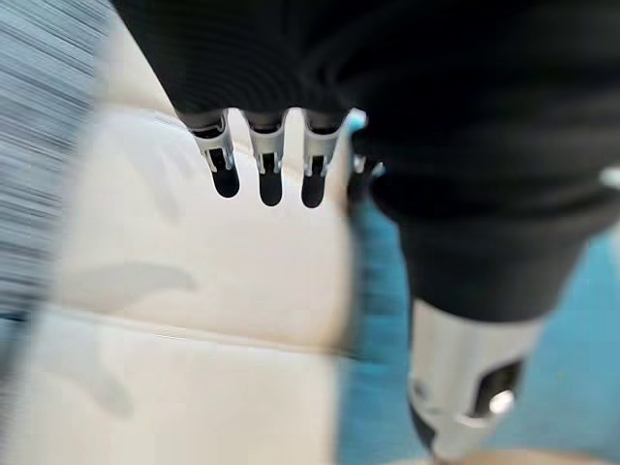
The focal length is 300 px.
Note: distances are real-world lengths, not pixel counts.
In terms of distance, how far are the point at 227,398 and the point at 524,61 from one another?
0.278 meters

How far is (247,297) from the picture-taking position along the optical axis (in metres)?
0.270

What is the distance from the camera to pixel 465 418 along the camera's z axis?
0.101 m

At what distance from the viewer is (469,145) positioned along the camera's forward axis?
1.99 inches

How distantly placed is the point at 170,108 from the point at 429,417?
263 mm

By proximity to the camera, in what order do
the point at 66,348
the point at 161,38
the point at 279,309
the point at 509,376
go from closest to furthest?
1. the point at 161,38
2. the point at 509,376
3. the point at 66,348
4. the point at 279,309

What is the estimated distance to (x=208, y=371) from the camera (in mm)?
243

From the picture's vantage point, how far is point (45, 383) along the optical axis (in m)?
0.182

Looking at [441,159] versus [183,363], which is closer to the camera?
[441,159]

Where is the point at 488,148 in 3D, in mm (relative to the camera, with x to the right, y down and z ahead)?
(28, -17, 49)

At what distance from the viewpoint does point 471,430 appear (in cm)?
10.6

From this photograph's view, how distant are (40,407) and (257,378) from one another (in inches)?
5.78

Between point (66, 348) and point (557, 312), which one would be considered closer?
point (66, 348)

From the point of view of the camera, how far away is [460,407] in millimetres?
99

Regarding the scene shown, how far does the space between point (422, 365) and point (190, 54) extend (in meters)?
0.106

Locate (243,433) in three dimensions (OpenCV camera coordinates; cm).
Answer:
(-6.2, 15.6, 25.9)

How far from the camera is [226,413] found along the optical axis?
25.0cm

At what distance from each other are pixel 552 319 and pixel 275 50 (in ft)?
1.564

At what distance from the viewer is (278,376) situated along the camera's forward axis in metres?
0.288

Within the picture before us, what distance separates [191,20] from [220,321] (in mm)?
227

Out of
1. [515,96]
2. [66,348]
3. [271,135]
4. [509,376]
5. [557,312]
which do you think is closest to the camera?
[515,96]

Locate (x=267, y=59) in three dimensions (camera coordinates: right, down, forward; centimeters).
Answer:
(-1.0, -4.1, 6.5)

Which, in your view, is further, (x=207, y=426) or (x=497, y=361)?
(x=207, y=426)
